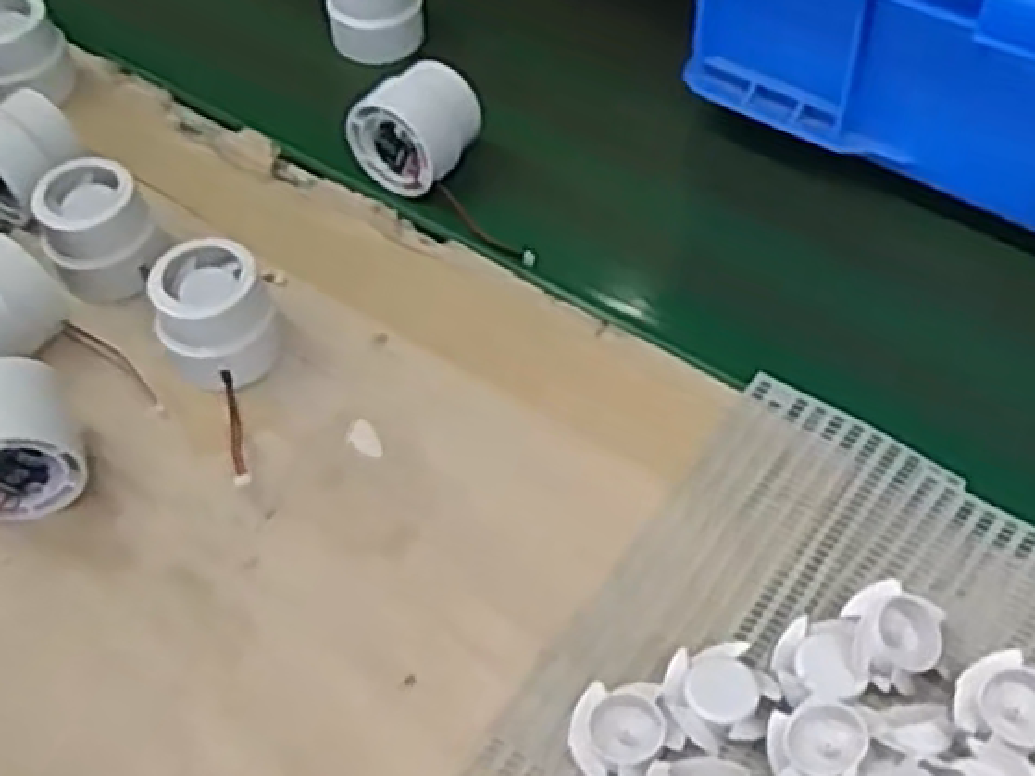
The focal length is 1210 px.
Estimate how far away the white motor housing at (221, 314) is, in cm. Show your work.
Opposite edges: (214, 237), (214, 390)
Physical size ≈ 6.9 cm
Size in pixels = 390 - 237 = 153 px
Depth = focal length × physical size / size in pixels = 1210 × 6.9 / 153 = 54.6 cm
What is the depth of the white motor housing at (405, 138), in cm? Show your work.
Opposite edges: (363, 173), (468, 82)
Physical size ≈ 7.1 cm
Size in pixels = √((468 - 363)² + (173 - 82)²) = 139 px
Depth = focal length × physical size / size in pixels = 1210 × 7.1 / 139 = 61.8 cm
